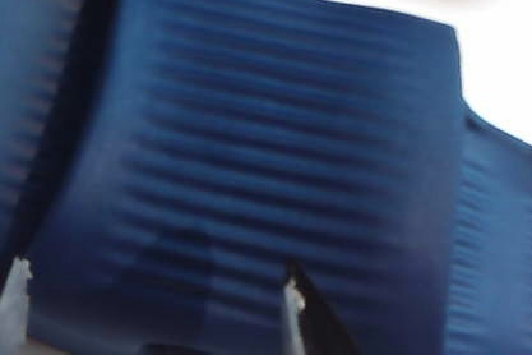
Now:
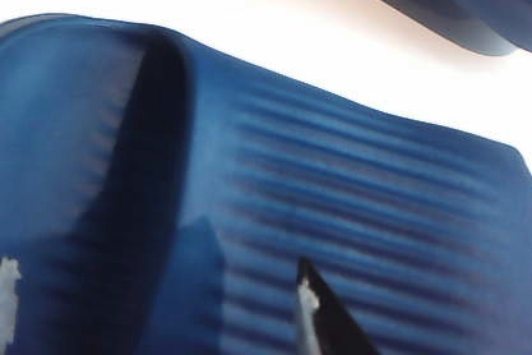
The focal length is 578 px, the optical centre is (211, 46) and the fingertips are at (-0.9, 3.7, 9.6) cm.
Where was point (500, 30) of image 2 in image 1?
out of view
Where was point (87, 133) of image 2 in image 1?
[40, 35]
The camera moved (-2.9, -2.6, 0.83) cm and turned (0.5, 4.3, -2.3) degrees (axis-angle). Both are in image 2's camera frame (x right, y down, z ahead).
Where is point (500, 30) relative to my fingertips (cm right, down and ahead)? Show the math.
In image 1: out of view, so can't triangulate
Estimated depth: about 22.9 cm
Right of the camera = (x - centre x) * depth / focal length = (500 - 211) * 22.9 / 578 = 11.4 cm
Down from the camera = (y - centre y) * depth / focal length = (30 - 46) * 22.9 / 578 = -0.6 cm
From the fingertips = (right, down, depth) - fingertips = (11.4, -0.6, 22.9) - (-0.9, 3.7, 9.6) = (12.3, -4.3, 13.3) cm
Would the fingertips close on that exact spot? no
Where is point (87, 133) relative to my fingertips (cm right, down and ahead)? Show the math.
In image 1: (40, 35)
Lens distortion: small
Corrected for the turn = (40, 35) rotated by (-0.5, -4.3, 2.3) degrees = (-8, 32)
Shift in y = 32 - 133 = -101 px
Pixels from centre = 32 - 46 = -14 px
Depth = (focal length * move down - pixels from centre * move ahead) / shift = (578 * (-2.6) - (-14) * 0.83) / (-101) = (-1502.8 - (-11.62)) / (-101) = -1491.18 / (-101) = 14.8 cm
Right of the camera = (x - centre x) * depth / focal length = (87 - 211) * 14.8 / 578 = -3.2 cm
Down from the camera = (y - centre y) * depth / focal length = (133 - 46) * 14.8 / 578 = 2.2 cm
From the fingertips = (right, down, depth) - fingertips = (-3.2, 2.2, 14.8) - (-0.9, 3.7, 9.6) = (-2.3, -1.5, 5.2) cm
Would the fingertips close on that exact spot? no
